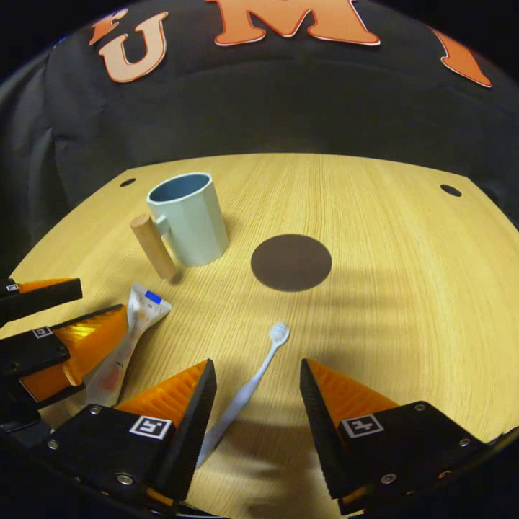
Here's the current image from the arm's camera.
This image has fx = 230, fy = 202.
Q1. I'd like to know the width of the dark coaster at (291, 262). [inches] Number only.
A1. 3

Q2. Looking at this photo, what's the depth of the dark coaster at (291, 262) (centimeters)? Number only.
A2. 24

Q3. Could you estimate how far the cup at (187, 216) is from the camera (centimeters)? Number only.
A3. 20

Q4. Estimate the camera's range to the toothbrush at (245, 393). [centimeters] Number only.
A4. 14

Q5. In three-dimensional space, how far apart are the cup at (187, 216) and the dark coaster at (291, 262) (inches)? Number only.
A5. 5

